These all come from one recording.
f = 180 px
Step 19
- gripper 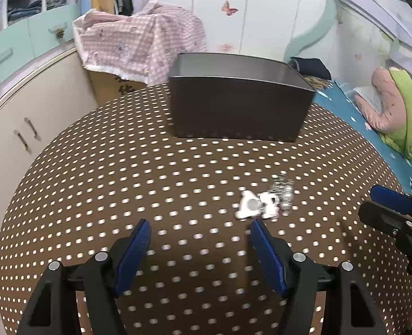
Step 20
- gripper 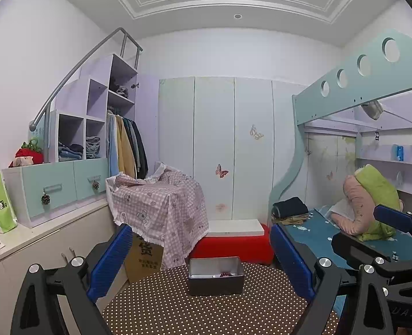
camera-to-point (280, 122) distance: 168.5 cm.
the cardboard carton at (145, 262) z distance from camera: 111.0 cm.
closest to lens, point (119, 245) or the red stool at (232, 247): Point (119, 245).
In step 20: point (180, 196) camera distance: 117.6 cm.
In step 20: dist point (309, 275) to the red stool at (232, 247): 153.1 cm.
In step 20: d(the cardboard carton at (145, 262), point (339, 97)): 174.5 cm.
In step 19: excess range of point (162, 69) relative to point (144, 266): 55.9 cm.
